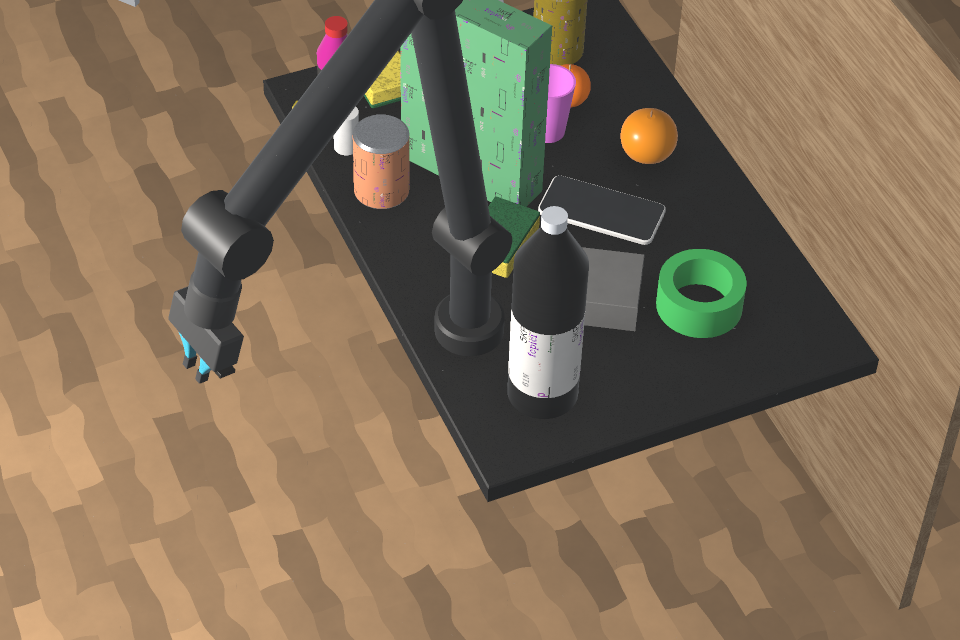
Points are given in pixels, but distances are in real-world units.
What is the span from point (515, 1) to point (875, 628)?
1.487 metres

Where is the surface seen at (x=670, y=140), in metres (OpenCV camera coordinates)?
(0.256, -0.241, 3.105)

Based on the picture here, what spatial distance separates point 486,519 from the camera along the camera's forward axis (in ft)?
11.479

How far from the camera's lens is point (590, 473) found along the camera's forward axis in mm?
3563

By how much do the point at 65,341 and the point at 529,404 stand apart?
115.4 cm

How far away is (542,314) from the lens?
2.699 meters

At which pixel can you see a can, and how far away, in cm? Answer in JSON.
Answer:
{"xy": [381, 161], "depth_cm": 300.5}

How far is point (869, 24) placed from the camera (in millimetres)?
2974

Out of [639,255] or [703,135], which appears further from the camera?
[703,135]

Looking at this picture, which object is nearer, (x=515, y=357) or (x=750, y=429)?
(x=515, y=357)

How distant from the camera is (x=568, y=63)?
326.5 centimetres

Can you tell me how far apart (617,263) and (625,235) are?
9.5cm

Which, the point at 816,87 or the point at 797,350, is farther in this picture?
the point at 816,87

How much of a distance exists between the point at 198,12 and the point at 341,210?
1.310 m

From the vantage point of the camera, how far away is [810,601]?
3412mm

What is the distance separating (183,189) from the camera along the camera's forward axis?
3956 mm

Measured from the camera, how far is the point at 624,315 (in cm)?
292.0

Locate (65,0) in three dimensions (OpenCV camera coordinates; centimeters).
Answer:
(-76.7, -59.1, 428.0)
